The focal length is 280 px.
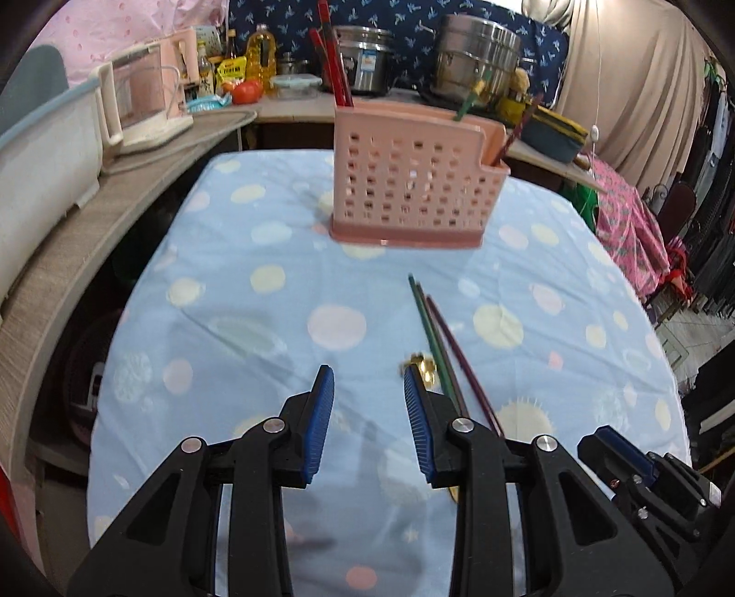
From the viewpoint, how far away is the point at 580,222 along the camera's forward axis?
1.472 feet

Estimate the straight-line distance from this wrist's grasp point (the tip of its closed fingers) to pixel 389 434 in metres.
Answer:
0.080

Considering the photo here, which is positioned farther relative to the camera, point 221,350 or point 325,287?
point 325,287

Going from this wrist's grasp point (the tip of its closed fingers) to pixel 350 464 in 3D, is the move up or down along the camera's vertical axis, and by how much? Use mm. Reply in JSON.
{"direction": "down", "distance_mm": 76}

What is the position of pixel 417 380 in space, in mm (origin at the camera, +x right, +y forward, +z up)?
(20, 107, -33)

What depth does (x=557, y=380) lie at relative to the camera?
217 mm

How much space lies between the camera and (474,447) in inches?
2.59

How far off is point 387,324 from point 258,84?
84.9 centimetres

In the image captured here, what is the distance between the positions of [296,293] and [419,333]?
0.116 metres

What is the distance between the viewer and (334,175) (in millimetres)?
256

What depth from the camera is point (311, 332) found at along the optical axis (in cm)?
22.8

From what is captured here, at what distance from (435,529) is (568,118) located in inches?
56.10

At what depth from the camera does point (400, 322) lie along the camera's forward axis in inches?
9.64

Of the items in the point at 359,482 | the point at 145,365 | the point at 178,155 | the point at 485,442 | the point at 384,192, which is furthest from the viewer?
the point at 178,155

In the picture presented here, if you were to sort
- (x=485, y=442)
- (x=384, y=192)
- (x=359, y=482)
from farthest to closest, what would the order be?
(x=384, y=192) > (x=359, y=482) > (x=485, y=442)

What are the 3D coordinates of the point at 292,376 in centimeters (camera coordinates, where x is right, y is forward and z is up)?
(-5.6, 20.1, -5.9)

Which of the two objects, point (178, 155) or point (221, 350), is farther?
point (178, 155)

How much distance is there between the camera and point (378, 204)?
0.275m

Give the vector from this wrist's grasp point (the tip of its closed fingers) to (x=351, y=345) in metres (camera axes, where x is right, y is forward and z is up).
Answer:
(-0.013, 0.094, -0.003)

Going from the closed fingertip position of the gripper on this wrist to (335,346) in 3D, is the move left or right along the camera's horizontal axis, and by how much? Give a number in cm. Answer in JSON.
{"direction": "left", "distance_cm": 2.6}

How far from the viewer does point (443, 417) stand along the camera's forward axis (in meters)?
0.084

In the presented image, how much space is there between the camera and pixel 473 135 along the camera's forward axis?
0.703 feet

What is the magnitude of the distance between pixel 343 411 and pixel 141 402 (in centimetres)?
16.9

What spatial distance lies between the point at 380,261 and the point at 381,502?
0.732 feet

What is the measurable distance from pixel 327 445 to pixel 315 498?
39mm

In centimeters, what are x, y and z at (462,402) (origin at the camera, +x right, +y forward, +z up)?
(7.3, 19.8, -8.0)

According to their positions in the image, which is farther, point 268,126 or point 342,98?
point 268,126
